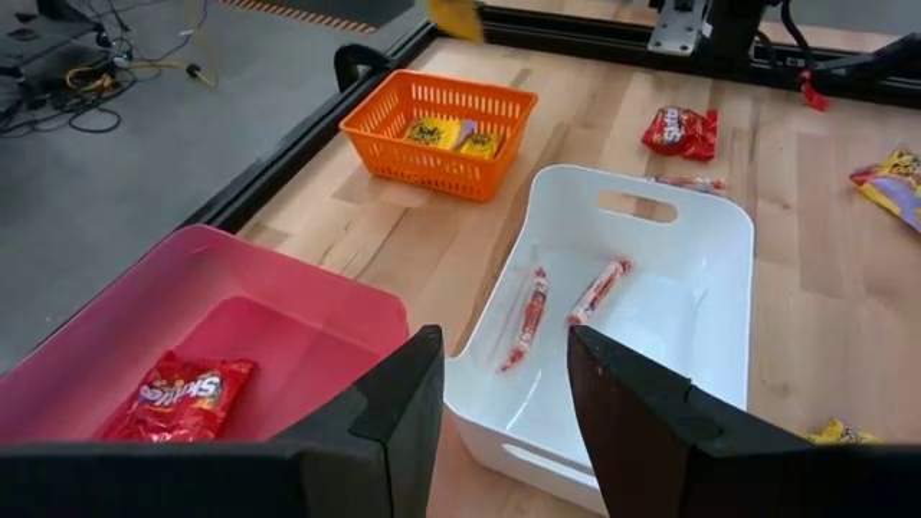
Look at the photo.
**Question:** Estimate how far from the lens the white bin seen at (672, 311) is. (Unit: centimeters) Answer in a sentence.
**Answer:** The white bin seen at (672, 311) is at a depth of 33.3 centimeters.

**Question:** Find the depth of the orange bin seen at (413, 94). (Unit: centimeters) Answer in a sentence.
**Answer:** Looking through the camera, the orange bin seen at (413, 94) is about 48.3 centimeters away.

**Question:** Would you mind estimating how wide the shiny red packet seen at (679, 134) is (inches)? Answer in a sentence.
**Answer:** To fit around the shiny red packet seen at (679, 134), the fingers should spread 2.6 inches.

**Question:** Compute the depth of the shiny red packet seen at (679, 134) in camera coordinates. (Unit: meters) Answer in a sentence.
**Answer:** Along the camera's viewing axis, the shiny red packet seen at (679, 134) is 0.446 meters out.

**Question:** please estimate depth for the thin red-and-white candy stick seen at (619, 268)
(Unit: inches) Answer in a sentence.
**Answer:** The thin red-and-white candy stick seen at (619, 268) appears at a camera distance of 13.8 inches.

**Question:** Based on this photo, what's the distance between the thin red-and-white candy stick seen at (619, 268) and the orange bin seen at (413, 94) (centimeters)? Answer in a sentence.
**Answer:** The distance separating the thin red-and-white candy stick seen at (619, 268) and the orange bin seen at (413, 94) is roughly 28.0 centimeters.

